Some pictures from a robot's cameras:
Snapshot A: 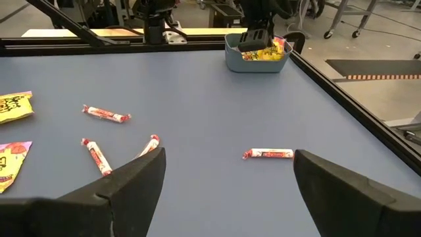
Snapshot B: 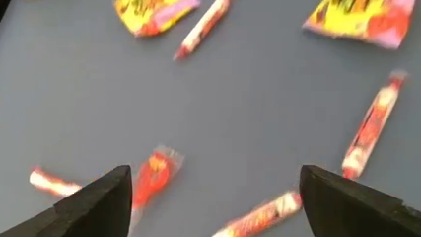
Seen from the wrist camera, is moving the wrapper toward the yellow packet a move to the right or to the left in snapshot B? left
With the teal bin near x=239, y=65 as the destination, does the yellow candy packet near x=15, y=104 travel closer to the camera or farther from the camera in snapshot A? farther
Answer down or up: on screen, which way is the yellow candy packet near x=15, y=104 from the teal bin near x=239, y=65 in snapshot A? down
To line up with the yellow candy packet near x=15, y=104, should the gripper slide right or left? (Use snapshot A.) left
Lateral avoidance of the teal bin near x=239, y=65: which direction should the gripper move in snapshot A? left
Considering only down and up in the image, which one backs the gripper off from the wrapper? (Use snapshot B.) down
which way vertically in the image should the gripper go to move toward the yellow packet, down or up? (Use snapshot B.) up
